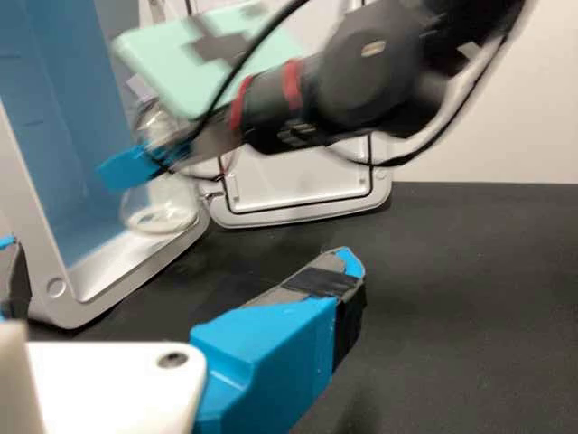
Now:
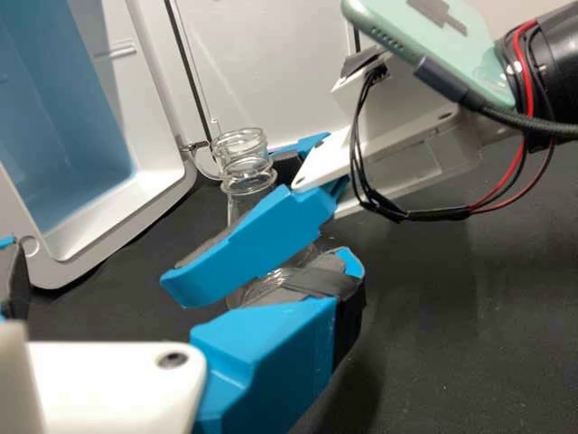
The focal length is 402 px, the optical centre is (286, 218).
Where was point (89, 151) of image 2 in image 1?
[111, 190]
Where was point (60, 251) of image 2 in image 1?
[81, 291]
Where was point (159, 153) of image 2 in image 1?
[177, 198]
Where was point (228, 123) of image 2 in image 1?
[244, 176]
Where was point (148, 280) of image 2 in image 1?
[161, 326]
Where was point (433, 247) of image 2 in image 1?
[428, 319]
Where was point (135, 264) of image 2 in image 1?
[149, 308]
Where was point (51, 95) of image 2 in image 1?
[82, 137]
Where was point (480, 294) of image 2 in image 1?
[468, 371]
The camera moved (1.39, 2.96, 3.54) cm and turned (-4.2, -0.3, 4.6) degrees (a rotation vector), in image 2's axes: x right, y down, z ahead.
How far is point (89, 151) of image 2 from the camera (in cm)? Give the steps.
Match in image 1: (111, 190)
Lens distortion: small
Corrected for the turn = (111, 190) rotated by (4.2, 0.3, -4.6) degrees = (109, 174)
Parallax in y = 174 - 151 = 23 px
Pixels from centre = 174 - 218 = -44 px
Depth = (focal length · move down - pixels from centre · move ahead) / parallax = (402 · 2.96 - (-44) · 3.54) / 23 = (1189.92 - (-155.76)) / 23 = 1345.68 / 23 = 58.5 cm
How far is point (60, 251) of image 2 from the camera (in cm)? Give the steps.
Match in image 1: (81, 291)
Lens distortion: small
Corrected for the turn = (81, 291) rotated by (4.2, 0.3, -4.6) degrees = (91, 277)
Parallax in x = 91 - 60 = 31 px
Pixels from centre = 91 - 286 = -195 px
Depth = (focal length · move right - pixels from centre · move ahead) / parallax = (402 · 1.39 - (-195) · 3.54) / 31 = (558.78 - (-690.3)) / 31 = 1249.08 / 31 = 40.3 cm
